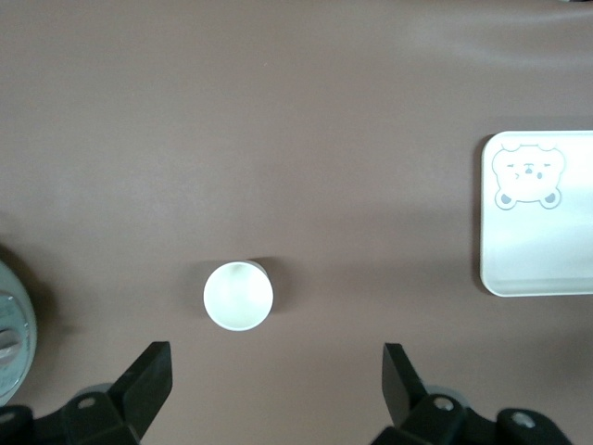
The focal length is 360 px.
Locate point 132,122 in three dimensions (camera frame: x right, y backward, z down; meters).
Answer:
(-0.215, -0.462, -0.134)

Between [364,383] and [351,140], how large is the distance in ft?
1.09

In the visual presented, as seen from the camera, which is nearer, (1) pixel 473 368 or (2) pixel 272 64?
(2) pixel 272 64

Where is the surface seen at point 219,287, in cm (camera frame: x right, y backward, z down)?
(-9.0, -40.4, 6.9)

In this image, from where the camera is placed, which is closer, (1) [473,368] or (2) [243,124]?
(2) [243,124]

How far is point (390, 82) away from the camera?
18.58 inches

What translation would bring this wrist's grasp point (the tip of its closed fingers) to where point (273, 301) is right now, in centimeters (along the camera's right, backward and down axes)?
(-2.4, -31.8, 3.9)

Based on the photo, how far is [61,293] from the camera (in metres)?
0.47

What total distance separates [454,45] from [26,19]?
0.55 meters

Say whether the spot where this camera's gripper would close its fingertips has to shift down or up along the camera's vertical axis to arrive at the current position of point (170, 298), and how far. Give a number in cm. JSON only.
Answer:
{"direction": "down", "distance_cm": 3.3}

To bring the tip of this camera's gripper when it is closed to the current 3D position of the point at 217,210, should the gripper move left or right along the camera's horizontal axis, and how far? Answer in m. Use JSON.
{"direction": "left", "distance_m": 0.098}

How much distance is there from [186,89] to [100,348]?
1.185ft

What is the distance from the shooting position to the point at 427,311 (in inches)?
19.36

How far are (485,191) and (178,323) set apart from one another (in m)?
0.45

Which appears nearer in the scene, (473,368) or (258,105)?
(258,105)

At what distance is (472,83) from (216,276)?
41.4 cm

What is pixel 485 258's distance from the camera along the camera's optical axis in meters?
0.48

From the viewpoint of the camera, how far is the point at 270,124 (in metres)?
0.47

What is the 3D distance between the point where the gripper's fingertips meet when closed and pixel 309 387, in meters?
0.36

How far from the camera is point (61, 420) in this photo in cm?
9.9

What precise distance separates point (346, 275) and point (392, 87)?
257 millimetres

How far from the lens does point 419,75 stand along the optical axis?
47.3cm

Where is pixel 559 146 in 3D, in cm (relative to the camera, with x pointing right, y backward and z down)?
(35.1, -48.1, -10.8)

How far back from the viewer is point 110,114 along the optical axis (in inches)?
18.11

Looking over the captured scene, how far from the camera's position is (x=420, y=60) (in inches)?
18.57
